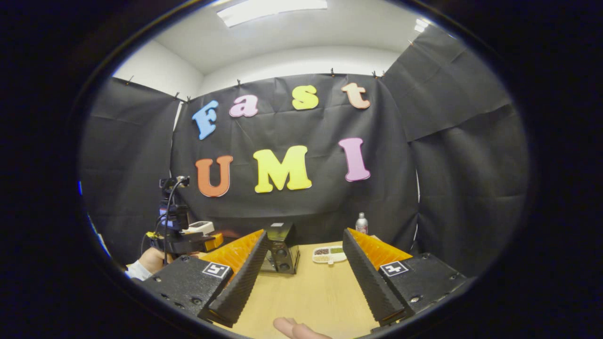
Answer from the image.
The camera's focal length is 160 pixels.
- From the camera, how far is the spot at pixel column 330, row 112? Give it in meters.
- Roughly 0.951 meters from the viewpoint.
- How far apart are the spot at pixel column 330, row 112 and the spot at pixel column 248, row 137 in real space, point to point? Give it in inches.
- They're about 23.0 inches apart.
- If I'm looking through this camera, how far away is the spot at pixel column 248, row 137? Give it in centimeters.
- 95.4 centimeters, roughly.
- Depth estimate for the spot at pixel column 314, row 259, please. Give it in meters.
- Roughly 0.557 meters from the viewpoint.
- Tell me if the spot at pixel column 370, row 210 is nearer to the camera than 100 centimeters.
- yep
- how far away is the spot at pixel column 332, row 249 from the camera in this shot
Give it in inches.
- About 24.9 inches from the camera.
